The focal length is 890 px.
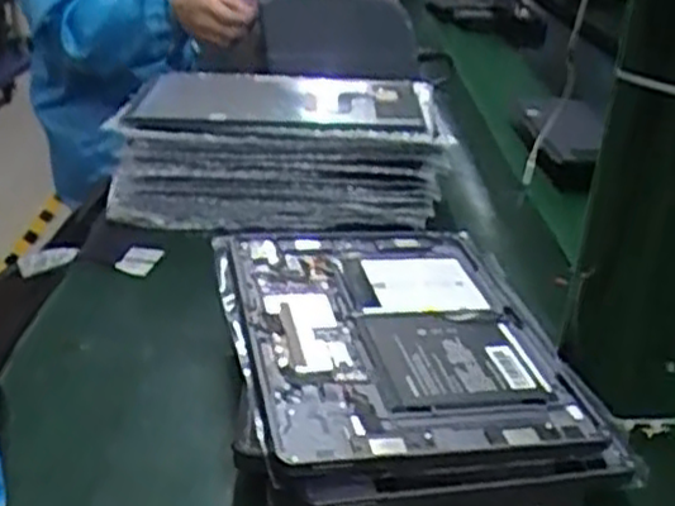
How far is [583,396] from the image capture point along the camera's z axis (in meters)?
0.466

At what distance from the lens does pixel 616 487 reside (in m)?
0.429

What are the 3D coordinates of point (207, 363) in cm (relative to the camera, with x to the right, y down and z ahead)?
(-8.3, 7.0, 56.8)

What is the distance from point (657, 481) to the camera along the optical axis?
448mm

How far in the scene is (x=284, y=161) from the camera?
770mm

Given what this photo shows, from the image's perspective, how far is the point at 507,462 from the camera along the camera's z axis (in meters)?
0.419

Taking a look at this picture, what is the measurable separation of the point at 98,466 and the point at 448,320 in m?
0.214

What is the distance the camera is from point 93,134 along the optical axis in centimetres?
152.2

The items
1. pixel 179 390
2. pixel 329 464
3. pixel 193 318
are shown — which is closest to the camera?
pixel 329 464

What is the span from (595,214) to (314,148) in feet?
0.895

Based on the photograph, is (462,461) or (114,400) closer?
(462,461)

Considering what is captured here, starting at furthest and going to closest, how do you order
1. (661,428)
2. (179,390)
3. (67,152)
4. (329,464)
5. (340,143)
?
(67,152)
(340,143)
(179,390)
(661,428)
(329,464)

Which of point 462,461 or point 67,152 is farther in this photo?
point 67,152

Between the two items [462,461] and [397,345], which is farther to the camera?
[397,345]

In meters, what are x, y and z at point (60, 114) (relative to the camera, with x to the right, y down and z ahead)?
(-0.480, -0.240, 1.562)

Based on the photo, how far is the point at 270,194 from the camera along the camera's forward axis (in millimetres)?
784

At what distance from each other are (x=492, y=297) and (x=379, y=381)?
4.96 inches

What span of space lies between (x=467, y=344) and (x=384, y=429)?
9.6 cm

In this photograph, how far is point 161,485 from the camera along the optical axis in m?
0.461

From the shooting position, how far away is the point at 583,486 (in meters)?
0.426

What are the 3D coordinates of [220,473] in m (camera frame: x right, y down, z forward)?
(-0.061, 0.116, 0.471)

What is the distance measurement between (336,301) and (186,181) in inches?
10.26

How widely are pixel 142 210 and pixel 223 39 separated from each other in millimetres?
497
